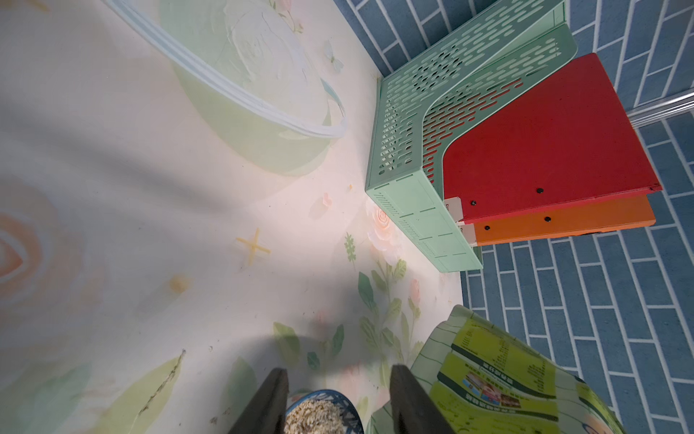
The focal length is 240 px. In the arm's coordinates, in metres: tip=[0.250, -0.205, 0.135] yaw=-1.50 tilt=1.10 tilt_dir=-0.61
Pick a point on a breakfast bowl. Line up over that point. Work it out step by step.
Breakfast bowl: pixel (337, 396)
Where the gripper would land: (199, 345)
Offset right in the picture ≈ 0.084 m
Offset up in the picture ≈ -0.039 m
Picture right, in the arm's axes = (cos(yaw), sin(yaw)) = (cos(-1.50), sin(-1.50)) = (0.071, -0.997)
Picture up, in the arm's axes = (-sin(yaw), cos(yaw)) = (0.997, 0.071)
Move = offset right * picture right + offset up * picture up = 0.084 * (0.071, -0.997) + (-0.039) * (0.997, 0.071) = (-0.033, -0.087) m
New position = tip + move = (0.250, -0.205) + (-0.033, -0.087) = (0.217, -0.292) m
Length of the move = sqrt((-0.033)^2 + (-0.087)^2) = 0.093 m
Lined up before moving (within 0.02 m)? 0.093 >= 0.02, so no
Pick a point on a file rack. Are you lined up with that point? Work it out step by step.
File rack: pixel (406, 210)
Where the gripper would land: (199, 345)
Offset right in the picture ≈ 0.273 m
Offset up in the picture ≈ 0.168 m
Picture right, in the arm's axes = (cos(yaw), sin(yaw)) = (cos(-1.50), sin(-1.50)) = (0.071, -0.997)
Picture up, in the arm's axes = (-sin(yaw), cos(yaw)) = (0.997, 0.071)
Move = offset right * picture right + offset up * picture up = 0.273 * (0.071, -0.997) + 0.168 * (0.997, 0.071) = (0.187, -0.260) m
New position = tip + move = (0.250, -0.205) + (0.187, -0.260) = (0.437, -0.465) m
Length of the move = sqrt(0.187^2 + (-0.260)^2) = 0.320 m
Lined up (within 0.02 m)? 0.320 >= 0.02, so no
